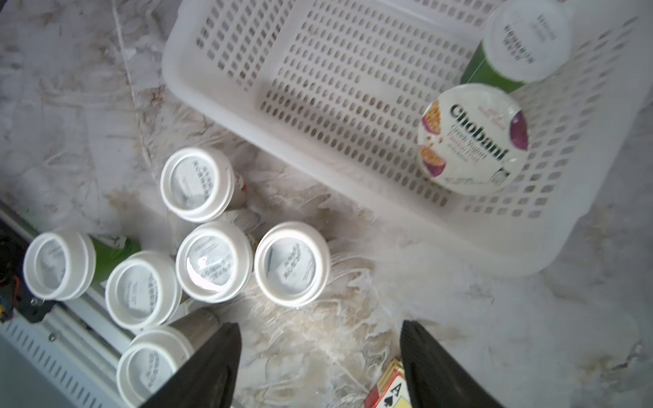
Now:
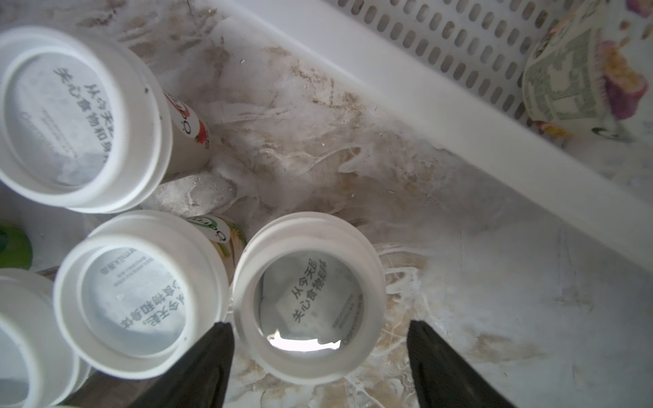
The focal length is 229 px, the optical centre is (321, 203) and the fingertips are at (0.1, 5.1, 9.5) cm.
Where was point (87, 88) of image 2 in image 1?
[203, 168]
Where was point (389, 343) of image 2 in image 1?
[353, 323]
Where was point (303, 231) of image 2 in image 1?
[289, 228]
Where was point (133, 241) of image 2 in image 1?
[214, 232]
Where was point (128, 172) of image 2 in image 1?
[215, 202]
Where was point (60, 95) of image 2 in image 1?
[191, 171]
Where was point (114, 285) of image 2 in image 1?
[200, 256]
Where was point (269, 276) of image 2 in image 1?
[273, 255]
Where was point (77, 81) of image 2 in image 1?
[199, 165]
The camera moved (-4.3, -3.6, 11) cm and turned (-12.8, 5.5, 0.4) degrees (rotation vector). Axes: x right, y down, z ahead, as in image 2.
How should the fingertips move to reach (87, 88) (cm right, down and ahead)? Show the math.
In image 1: (203, 168)
Lens distortion: small
Without the rotation = (203, 168) rotated by (12.8, -5.5, -0.4) degrees = (164, 110)
Shift in x = 164 - 87 = 77 px
Pixels from centre = 164 - 321 = -157 px
Depth = (focal length × move right - pixels from centre × move ahead) / shift = (229 × (-4.3) - (-157) × 11) / 77 = (-984.7 - (-1727)) / 77 = 742.3 / 77 = 9.6 cm
Right of the camera ≈ -9.8 cm
Down from the camera ≈ -4.5 cm
From the fingertips = (right, down, depth) - fingertips = (-9.8, -4.5, 9.6) - (0.1, 5.1, 9.5) = (-9.9, -9.6, 0.1) cm
If I closed now, would that point be between the fingertips? no
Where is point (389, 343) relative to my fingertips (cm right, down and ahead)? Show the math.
In image 1: (353, 323)
Lens distortion: small
Without the rotation = (353, 323) rotated by (12.8, -5.5, -0.4) degrees = (330, 263)
Shift in y = 263 - 343 = -80 px
Pixels from centre = 263 - 203 = 60 px
Depth = (focal length × move down - pixels from centre × move ahead) / shift = (229 × (-3.6) - 60 × 11) / (-80) = (-824.4 - 660) / (-80) = -1484.4 / (-80) = 18.6 cm
Right of the camera ≈ 5.5 cm
Down from the camera ≈ 10.6 cm
From the fingertips = (right, down, depth) - fingertips = (5.5, 10.6, 18.6) - (0.1, 5.1, 9.5) = (5.4, 5.5, 9.1) cm
If I closed now, would that point be between the fingertips? no
